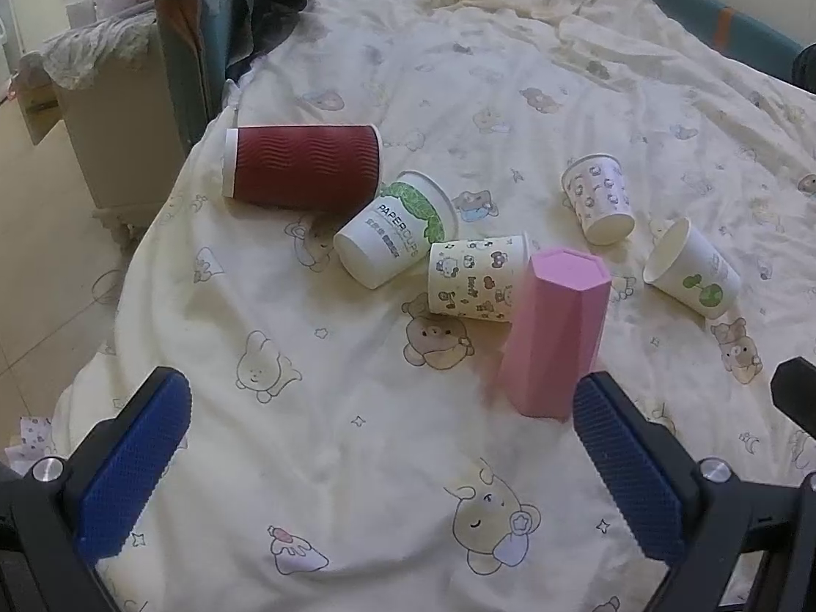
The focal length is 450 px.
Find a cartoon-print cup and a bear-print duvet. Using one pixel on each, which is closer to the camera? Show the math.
Cartoon-print cup: at (477, 280), depth: about 30.5 cm
Bear-print duvet: at (347, 477), depth: about 22.0 cm
Comparison: 22.0 < 30.5
Answer: bear-print duvet
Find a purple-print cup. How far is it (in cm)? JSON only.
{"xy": [597, 198], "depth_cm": 39.4}
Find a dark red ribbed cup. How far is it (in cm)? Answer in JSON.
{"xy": [301, 169], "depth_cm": 35.8}
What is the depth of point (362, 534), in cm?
18.7
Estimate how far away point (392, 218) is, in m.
0.339
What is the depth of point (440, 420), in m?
0.262
